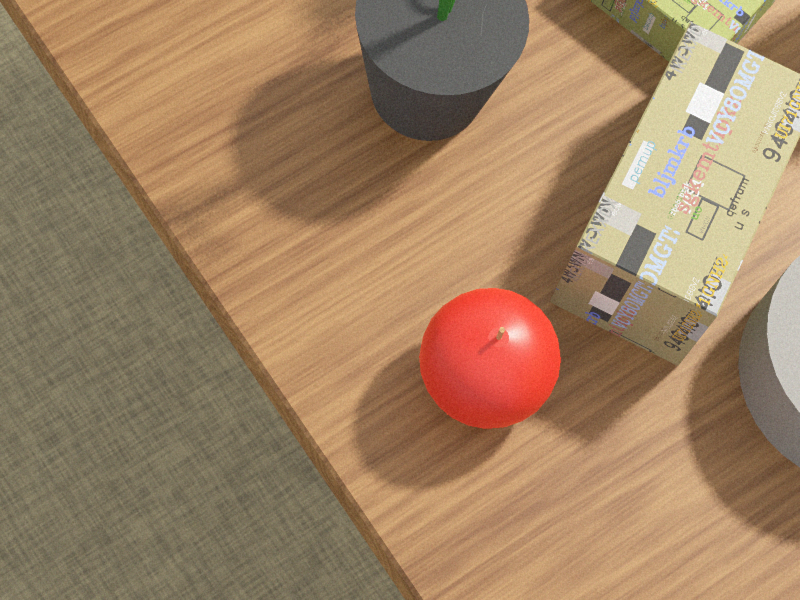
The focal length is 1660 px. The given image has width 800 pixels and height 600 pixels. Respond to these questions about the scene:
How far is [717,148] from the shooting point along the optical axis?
76.3 centimetres

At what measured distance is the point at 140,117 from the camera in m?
0.82

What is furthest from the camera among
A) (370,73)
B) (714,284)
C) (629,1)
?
(629,1)

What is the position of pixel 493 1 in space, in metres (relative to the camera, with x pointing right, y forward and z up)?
(0.044, 0.779, 0.140)

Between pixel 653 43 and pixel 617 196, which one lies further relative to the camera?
pixel 653 43

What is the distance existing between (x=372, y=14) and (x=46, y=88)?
0.83 m

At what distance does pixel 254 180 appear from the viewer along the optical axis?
817mm

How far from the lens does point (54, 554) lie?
54.72 inches

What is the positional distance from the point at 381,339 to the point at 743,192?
183 mm

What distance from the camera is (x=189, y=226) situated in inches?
31.73

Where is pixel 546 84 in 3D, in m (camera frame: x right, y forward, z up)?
(0.075, 0.850, 0.110)

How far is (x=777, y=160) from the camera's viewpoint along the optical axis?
0.76 meters

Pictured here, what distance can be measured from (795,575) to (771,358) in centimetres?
10.4

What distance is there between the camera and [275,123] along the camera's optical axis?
2.719 ft

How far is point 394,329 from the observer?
79.6 centimetres

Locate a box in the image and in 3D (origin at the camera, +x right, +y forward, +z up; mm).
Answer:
[685,197], at (130, 753, 47)

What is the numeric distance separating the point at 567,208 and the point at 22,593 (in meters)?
0.74

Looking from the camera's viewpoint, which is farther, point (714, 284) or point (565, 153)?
point (565, 153)
